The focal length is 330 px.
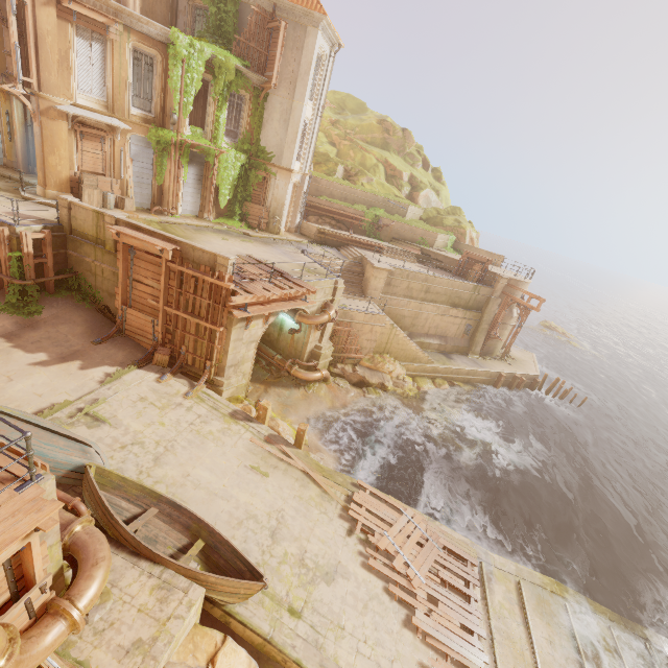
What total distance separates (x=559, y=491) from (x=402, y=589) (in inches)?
564

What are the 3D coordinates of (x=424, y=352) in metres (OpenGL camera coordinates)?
(6.55, -1.33, -24.23)

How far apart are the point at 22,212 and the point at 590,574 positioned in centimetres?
2958

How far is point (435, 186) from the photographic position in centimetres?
3966

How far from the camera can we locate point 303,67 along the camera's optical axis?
20.6m

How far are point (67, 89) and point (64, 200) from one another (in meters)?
6.40

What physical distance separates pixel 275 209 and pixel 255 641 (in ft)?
75.1

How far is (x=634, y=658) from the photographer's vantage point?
37.8 feet

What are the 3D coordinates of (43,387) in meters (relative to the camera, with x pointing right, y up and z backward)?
(-9.66, -1.79, -11.10)

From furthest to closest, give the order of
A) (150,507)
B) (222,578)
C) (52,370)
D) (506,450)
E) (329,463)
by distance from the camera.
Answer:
(506,450), (329,463), (52,370), (150,507), (222,578)

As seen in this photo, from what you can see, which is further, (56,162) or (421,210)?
(421,210)

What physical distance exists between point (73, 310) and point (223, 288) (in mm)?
7271

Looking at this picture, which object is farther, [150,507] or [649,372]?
[649,372]

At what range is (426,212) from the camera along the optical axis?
116 feet

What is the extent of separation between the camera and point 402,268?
23.5m

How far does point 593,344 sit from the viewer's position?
5625cm

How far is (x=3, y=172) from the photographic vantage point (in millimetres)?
18703

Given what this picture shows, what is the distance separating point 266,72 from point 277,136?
3.45 m

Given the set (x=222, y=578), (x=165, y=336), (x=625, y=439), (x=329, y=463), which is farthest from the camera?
(x=625, y=439)

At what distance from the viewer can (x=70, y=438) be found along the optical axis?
8898 mm

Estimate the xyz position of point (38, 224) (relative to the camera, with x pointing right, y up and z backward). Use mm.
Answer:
(-11780, 4342, -13297)

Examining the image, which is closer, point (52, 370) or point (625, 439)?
point (52, 370)

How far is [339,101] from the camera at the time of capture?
40.2 meters
